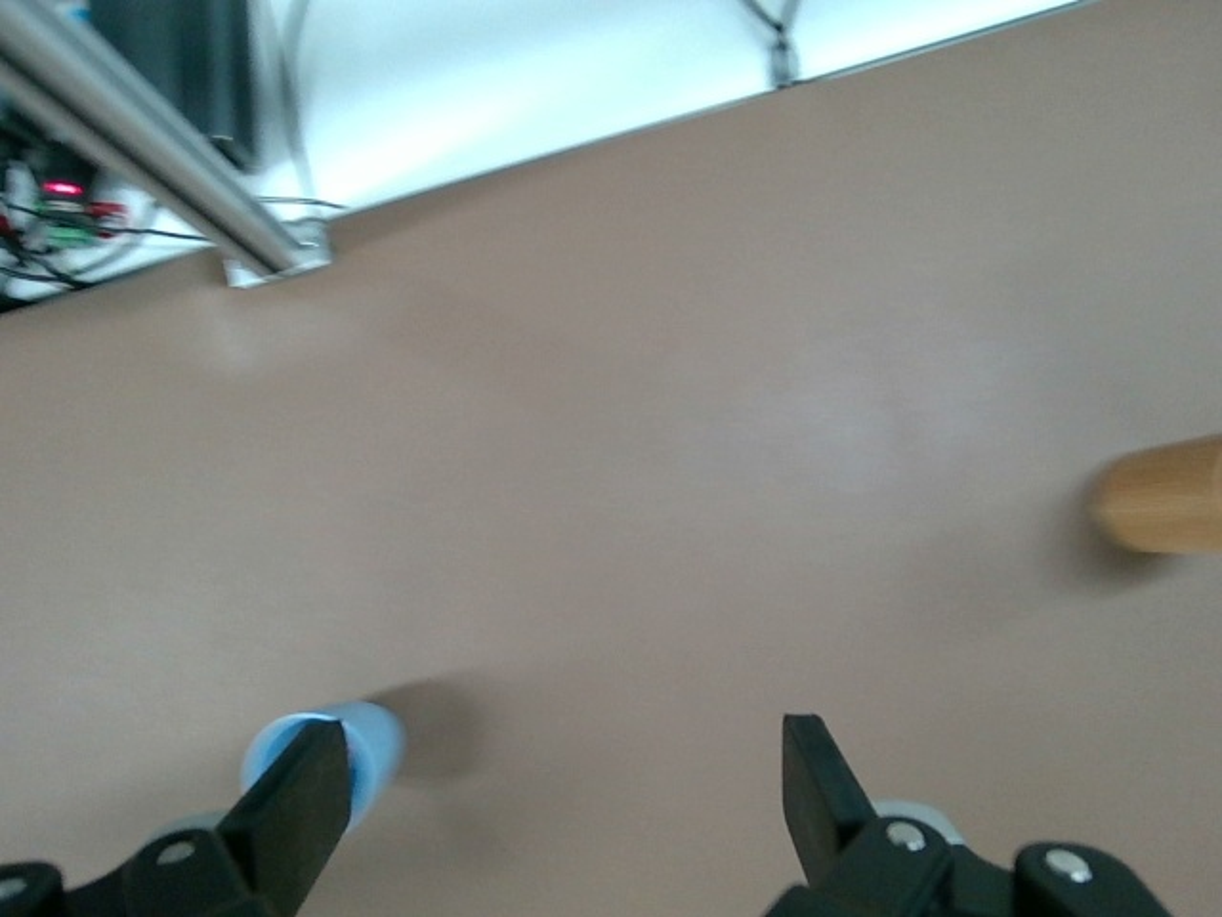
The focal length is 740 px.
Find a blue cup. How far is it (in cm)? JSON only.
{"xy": [377, 747], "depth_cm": 49.9}
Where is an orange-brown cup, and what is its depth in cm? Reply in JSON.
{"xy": [1161, 495], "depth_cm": 51.3}
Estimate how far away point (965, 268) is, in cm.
60.4
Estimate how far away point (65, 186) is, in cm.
62.2
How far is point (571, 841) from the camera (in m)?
0.56
